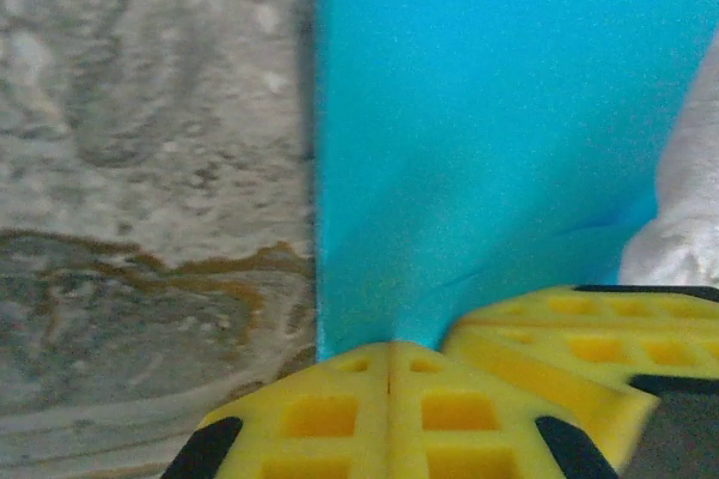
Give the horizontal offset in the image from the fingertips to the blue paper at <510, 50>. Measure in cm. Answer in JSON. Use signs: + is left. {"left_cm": -1.8}
